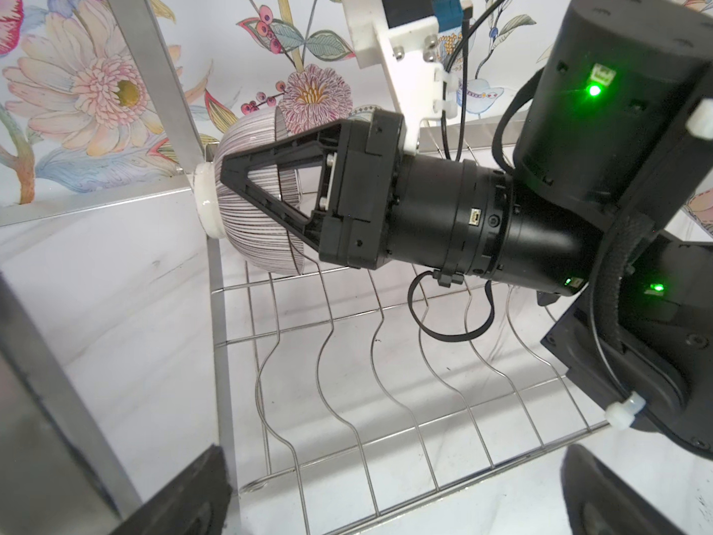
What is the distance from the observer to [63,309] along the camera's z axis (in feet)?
0.97

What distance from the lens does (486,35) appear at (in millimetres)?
431

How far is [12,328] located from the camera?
0.07m

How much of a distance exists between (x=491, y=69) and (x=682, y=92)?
447 millimetres

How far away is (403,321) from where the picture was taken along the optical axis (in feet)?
0.98

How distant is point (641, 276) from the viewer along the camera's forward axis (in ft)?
0.46

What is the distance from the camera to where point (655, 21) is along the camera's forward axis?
0.335 ft

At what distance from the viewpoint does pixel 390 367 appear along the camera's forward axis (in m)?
0.28

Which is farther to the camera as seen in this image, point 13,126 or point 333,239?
point 13,126

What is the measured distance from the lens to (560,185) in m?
0.13

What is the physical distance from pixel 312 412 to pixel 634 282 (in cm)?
21.9

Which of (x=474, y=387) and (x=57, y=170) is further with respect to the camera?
(x=57, y=170)

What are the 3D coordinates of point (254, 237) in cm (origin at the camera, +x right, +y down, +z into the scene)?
(-6.2, -1.7, 22.0)

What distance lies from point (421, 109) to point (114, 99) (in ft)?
1.01

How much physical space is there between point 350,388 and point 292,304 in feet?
0.28

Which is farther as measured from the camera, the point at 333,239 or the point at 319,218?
the point at 319,218

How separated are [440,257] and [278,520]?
0.618ft

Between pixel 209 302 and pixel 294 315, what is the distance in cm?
7.1

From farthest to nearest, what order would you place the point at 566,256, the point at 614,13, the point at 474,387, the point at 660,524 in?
the point at 474,387, the point at 566,256, the point at 614,13, the point at 660,524

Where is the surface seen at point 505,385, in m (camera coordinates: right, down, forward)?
(0.126, 0.093, 0.272)

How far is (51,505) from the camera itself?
8.1 centimetres

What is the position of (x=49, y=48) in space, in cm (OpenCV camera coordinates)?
(-24.0, -16.2, 30.3)

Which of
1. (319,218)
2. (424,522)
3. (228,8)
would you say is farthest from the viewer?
(228,8)
